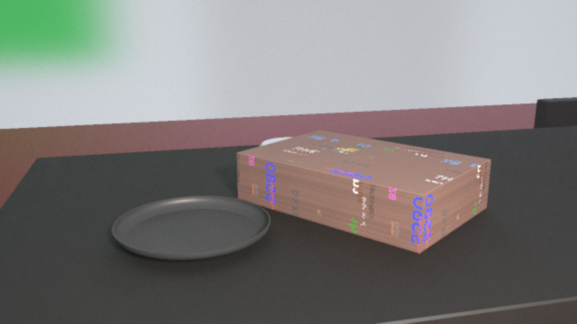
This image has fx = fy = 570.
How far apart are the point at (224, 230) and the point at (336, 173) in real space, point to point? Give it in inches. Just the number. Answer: 5.2
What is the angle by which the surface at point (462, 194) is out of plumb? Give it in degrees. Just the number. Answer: 0
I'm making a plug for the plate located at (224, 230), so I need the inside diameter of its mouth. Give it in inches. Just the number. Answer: 6.2
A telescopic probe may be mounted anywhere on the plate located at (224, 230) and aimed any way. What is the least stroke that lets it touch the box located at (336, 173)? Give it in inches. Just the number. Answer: 1.0
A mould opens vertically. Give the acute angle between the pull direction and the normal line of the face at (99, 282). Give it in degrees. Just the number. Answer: 0
